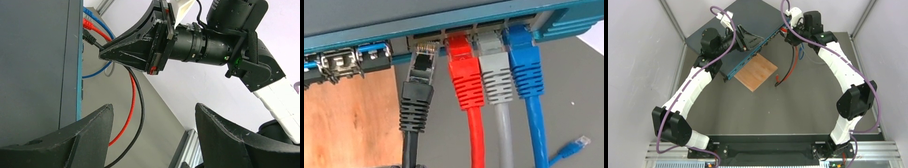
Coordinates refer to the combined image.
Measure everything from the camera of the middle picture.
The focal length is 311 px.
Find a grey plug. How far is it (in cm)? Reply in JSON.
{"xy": [494, 73], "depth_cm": 13.9}
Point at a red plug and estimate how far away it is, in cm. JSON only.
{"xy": [461, 81], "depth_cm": 13.9}
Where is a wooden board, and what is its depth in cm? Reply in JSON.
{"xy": [315, 124], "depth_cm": 41.2}
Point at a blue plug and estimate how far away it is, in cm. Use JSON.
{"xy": [523, 65], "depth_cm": 13.9}
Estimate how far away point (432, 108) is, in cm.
42.5
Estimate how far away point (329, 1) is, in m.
0.12
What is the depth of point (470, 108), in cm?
14.0
